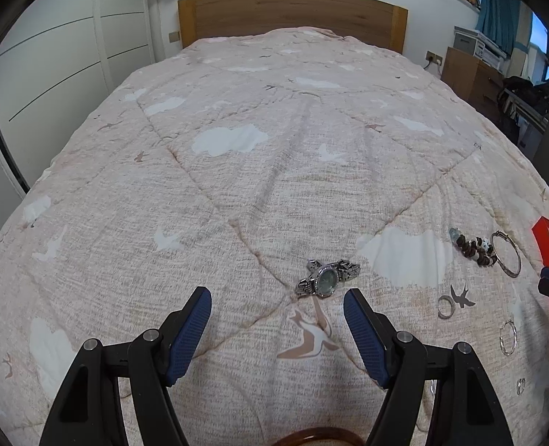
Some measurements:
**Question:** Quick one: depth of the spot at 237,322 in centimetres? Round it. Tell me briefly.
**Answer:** The camera is 14 centimeters from the spot at 237,322.

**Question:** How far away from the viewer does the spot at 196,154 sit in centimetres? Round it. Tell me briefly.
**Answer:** About 27 centimeters.

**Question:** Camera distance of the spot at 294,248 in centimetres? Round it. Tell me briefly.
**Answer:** Around 18 centimeters.

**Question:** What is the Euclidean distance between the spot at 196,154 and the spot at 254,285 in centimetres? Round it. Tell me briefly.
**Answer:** I'd say 19 centimeters.

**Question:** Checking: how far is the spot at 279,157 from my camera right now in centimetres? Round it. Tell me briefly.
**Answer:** 25 centimeters, roughly.

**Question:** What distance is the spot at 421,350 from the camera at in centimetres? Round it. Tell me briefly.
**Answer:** The camera is 6 centimeters from the spot at 421,350.

